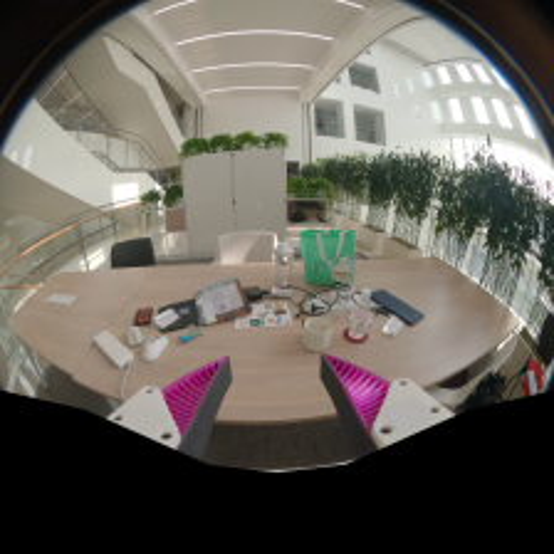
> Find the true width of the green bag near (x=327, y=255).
About 9.5 in, judging by the image.
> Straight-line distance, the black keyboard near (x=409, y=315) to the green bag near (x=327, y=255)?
About 17.5 in, straight-line.
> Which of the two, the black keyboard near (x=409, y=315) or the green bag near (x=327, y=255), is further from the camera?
The green bag lies farther out.
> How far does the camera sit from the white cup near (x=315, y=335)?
23.6 in or so.
